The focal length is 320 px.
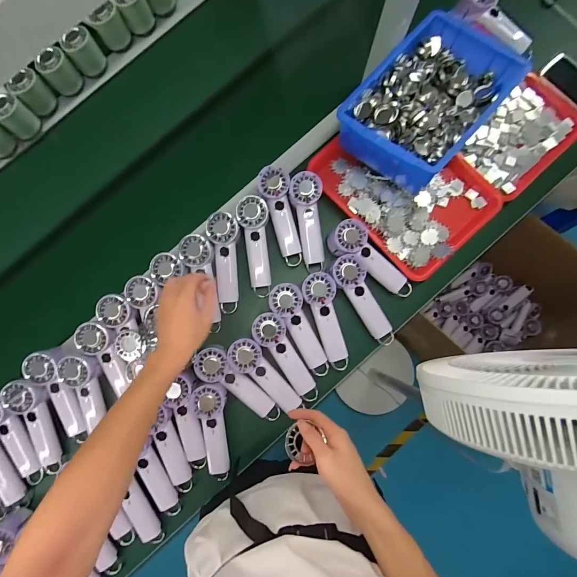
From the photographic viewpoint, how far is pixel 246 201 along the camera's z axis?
0.61m

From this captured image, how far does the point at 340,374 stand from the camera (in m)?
0.63

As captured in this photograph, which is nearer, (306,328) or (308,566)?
(308,566)

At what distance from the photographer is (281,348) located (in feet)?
1.96

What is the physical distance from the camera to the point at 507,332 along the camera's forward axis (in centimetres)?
125.2

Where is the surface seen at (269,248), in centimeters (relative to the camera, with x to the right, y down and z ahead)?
(-4.2, -7.8, 64.9)

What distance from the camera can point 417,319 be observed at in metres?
1.08

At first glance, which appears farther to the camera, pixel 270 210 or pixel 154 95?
pixel 154 95

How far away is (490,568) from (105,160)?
2.16m

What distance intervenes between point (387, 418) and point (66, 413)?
112.7cm

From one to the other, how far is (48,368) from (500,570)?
1.89m

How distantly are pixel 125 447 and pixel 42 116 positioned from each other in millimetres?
776

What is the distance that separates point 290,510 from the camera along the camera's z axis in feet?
1.39

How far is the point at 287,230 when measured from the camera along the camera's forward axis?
0.65 meters

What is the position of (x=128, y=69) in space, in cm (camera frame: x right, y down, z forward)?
(-39.3, -53.1, 78.3)

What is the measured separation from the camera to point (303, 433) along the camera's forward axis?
16.56 inches

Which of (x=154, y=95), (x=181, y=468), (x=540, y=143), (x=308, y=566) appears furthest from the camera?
(x=154, y=95)

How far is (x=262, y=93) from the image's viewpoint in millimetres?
763

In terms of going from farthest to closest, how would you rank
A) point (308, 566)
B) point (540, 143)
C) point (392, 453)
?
point (392, 453) > point (540, 143) > point (308, 566)

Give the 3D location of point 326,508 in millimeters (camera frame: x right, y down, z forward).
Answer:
(51, 305, 424)

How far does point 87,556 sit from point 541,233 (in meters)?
1.47

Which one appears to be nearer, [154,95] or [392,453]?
[154,95]

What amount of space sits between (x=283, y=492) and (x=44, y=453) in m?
0.50
